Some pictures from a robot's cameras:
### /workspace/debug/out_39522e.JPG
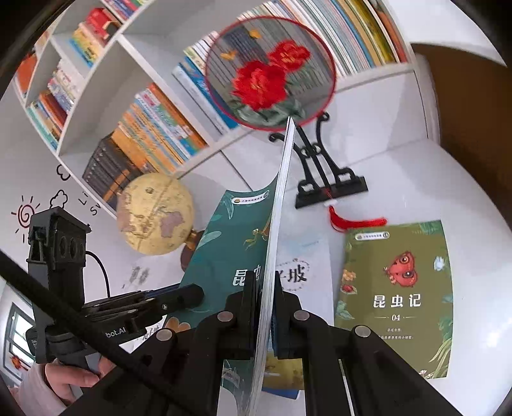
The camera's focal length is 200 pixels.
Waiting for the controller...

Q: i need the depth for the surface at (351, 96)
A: 292 millimeters
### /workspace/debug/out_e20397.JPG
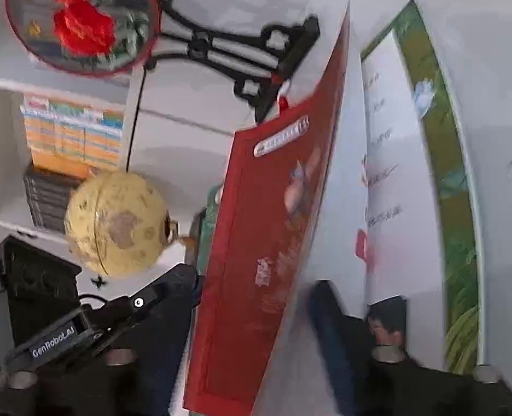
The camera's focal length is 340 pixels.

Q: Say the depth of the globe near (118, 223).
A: 491 millimeters
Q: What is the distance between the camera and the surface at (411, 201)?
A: 143 millimeters
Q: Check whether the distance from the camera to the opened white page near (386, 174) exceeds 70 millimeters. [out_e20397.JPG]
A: yes
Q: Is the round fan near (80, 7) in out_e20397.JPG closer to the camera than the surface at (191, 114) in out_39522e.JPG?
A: yes
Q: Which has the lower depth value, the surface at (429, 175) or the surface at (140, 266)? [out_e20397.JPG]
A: the surface at (429, 175)
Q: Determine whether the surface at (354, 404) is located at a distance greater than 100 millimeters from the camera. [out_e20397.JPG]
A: no
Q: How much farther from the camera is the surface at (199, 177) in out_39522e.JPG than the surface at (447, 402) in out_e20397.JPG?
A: 402 millimeters
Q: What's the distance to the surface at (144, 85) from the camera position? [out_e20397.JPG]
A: 469 millimeters
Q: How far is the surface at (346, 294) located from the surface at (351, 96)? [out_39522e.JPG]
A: 359 millimeters
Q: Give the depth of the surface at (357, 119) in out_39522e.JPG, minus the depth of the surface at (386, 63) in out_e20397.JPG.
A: 145 millimeters
